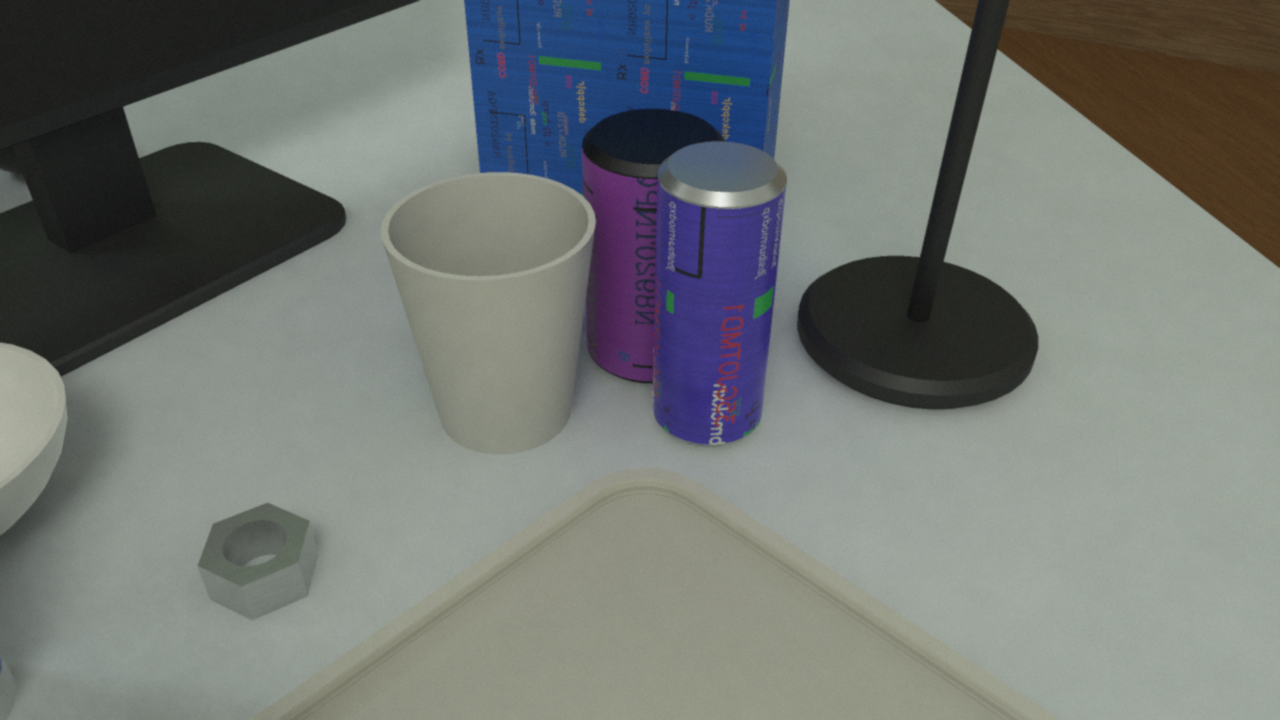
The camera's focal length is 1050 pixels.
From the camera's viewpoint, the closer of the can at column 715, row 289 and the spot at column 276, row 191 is the can at column 715, row 289.
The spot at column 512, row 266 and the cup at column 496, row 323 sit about 8cm from each other.
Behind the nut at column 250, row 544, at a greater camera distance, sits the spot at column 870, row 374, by 8cm.
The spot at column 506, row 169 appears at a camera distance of 59cm.
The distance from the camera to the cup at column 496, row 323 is 43cm.
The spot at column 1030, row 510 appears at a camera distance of 46cm.
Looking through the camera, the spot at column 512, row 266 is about 50cm away.
